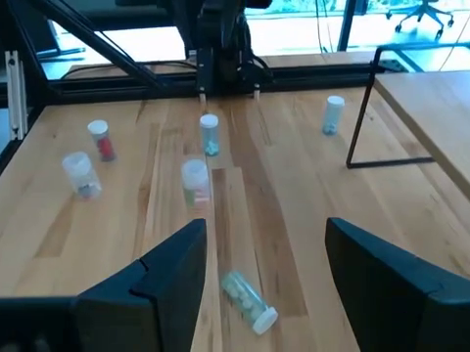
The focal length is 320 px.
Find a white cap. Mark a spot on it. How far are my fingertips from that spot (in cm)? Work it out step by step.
Where the fingertips would meet: at (273, 231), depth: about 10.9 cm
White cap: at (268, 317), depth: about 29.5 cm
Ahead = object depth - fingertip depth = 29.5 - 10.9 = 18.6 cm
Right of the fingertips: about 1.4 cm
Down from the fingertips: about 11.2 cm
Distance = sqrt(ahead^2 + right^2 + down^2) = sqrt(18.6^2 + 1.4^2 + 11.2^2) = 21.8 cm
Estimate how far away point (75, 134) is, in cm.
53.4
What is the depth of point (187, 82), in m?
0.625
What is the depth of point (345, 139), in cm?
52.6
